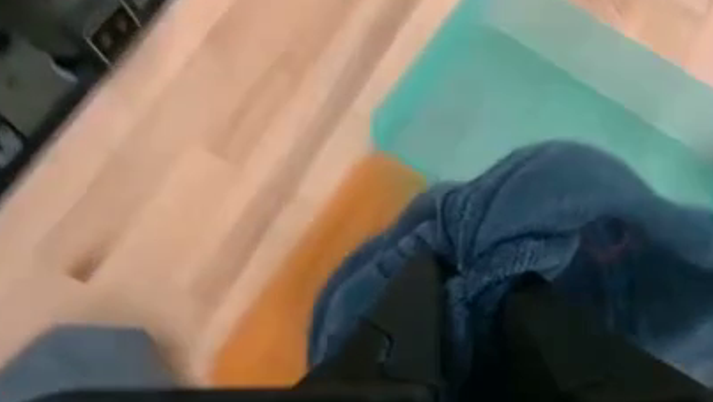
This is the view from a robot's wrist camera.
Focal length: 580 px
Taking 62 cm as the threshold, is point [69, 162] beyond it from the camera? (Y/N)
N
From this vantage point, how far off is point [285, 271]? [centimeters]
43.3 cm
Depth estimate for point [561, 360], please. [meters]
0.063 m
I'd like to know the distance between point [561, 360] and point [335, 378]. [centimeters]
2.5 cm
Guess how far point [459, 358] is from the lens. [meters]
0.084 m
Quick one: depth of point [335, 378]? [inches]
2.4 in
